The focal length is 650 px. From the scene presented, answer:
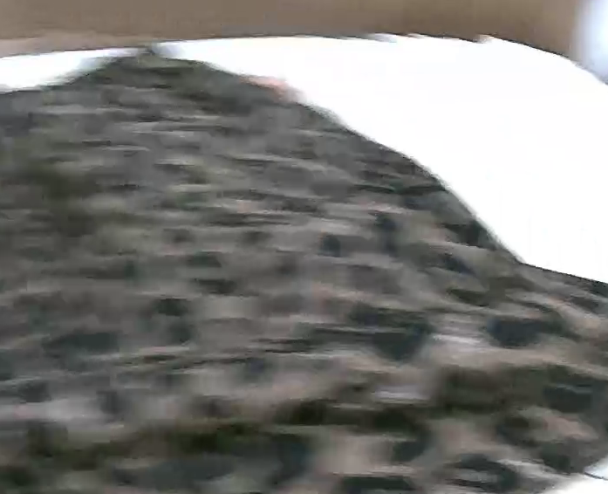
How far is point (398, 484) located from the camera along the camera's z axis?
20.4cm

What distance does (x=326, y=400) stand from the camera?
0.23 metres

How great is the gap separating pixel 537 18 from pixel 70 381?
0.33m

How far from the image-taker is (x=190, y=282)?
267 mm

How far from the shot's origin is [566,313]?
0.805 feet

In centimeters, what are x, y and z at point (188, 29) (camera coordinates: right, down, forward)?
(-7.7, -15.6, 44.0)

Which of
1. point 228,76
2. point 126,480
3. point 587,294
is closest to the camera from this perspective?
point 126,480

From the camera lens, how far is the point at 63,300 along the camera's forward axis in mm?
259

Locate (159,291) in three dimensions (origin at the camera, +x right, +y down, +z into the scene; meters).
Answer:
(-0.059, 0.018, 0.263)

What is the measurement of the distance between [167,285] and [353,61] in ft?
0.68

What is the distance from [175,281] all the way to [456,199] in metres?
0.13

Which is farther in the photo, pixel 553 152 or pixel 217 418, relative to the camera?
pixel 553 152

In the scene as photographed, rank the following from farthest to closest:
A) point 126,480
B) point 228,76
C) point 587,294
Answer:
point 228,76, point 587,294, point 126,480

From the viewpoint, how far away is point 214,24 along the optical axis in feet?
1.42

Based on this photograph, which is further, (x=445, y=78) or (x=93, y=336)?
(x=445, y=78)

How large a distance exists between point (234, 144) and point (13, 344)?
0.506 ft

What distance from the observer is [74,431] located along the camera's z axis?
21.6 centimetres

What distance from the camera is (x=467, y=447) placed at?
0.692 ft

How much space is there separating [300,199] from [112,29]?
0.26 metres

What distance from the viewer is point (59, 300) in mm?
259

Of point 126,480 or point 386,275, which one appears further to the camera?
point 386,275

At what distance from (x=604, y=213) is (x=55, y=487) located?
0.27m

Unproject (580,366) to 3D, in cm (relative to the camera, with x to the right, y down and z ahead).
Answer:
(10.5, 4.1, 22.9)
